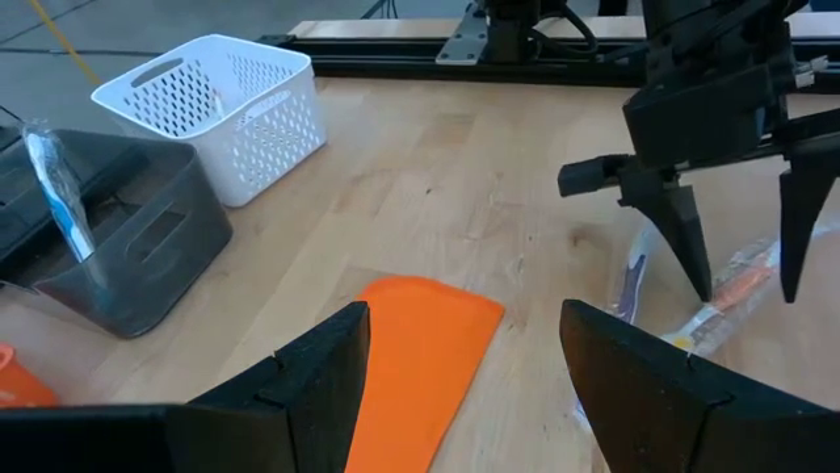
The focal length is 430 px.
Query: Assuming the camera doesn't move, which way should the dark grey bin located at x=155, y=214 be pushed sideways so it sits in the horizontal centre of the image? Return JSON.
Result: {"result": "right"}
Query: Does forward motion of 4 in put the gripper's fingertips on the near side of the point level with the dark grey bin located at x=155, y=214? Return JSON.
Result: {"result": true}
